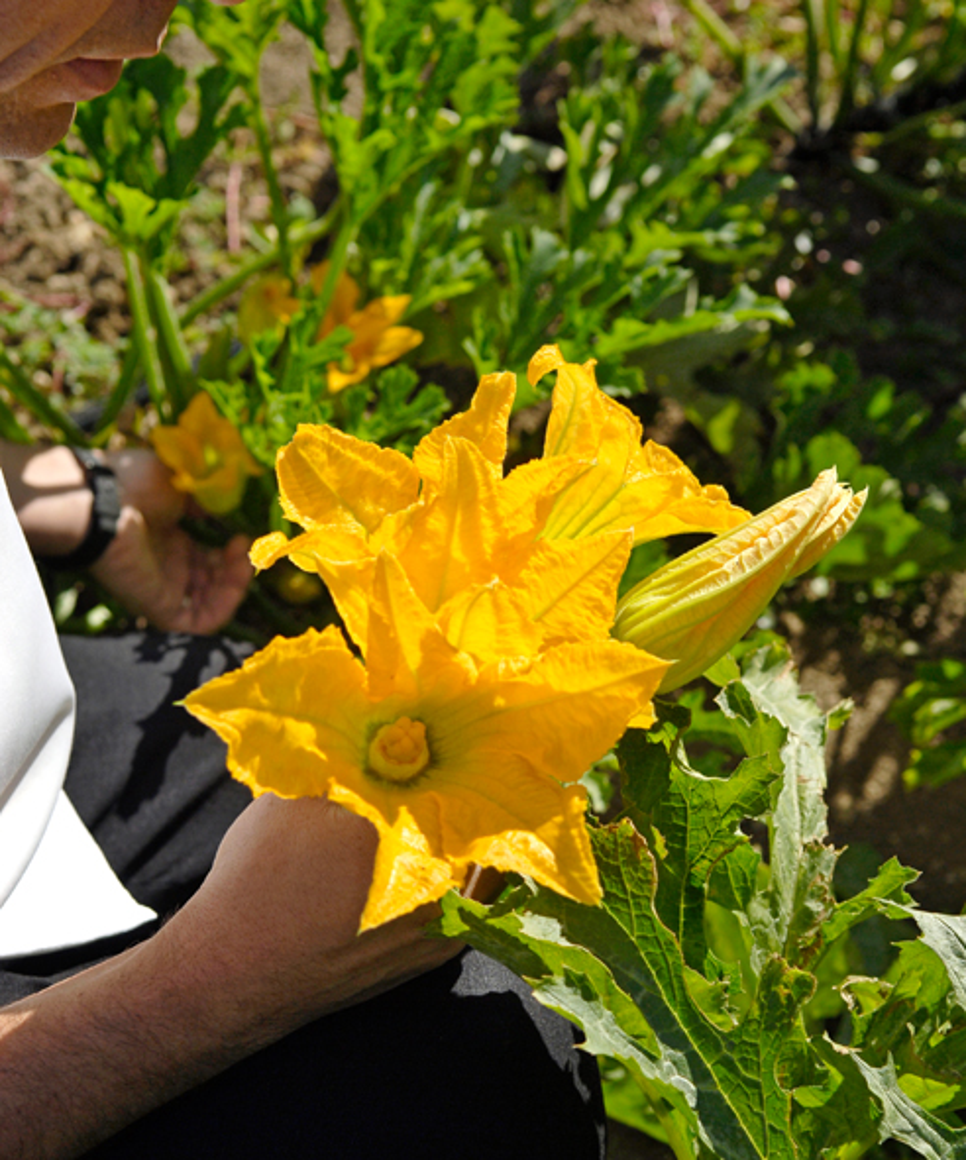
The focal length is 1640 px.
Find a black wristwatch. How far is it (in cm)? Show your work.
Location: (97, 515)
Edges: (77, 570), (105, 464)
Size in the image = √((105 − 77)² + (570 − 464)²) = 110 px
True size ≈ 6.6 cm
Depth = focal length × true size / size in the image = 1640 × 6.6 / 110 = 98.4 cm
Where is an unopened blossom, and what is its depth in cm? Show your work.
Location: (733, 580)
Edges: (639, 646), (864, 491)
Size in the image = √((864 − 639)² + (646 − 491)²) = 273 px
True size ≈ 9.4 cm
Depth = focal length × true size / size in the image = 1640 × 9.4 / 273 = 56.5 cm
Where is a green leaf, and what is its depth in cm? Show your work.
Location: (658, 994)
Edges: (450, 896), (792, 1139)
Size in the image = √((792 − 450)² + (1139 − 896)²) = 420 px
True size ≈ 14.9 cm
Depth = focal length × true size / size in the image = 1640 × 14.9 / 420 = 58.2 cm
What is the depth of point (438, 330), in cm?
120.5
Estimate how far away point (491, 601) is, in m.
0.52
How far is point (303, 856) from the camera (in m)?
0.56
